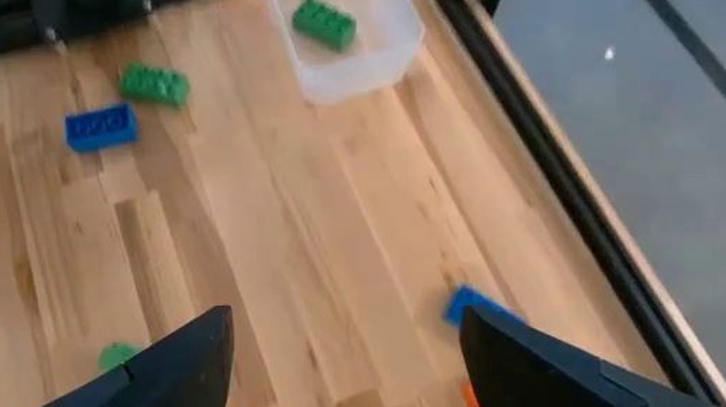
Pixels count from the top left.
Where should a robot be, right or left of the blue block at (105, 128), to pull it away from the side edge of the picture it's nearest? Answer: right
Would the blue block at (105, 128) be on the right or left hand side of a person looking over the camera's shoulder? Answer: left
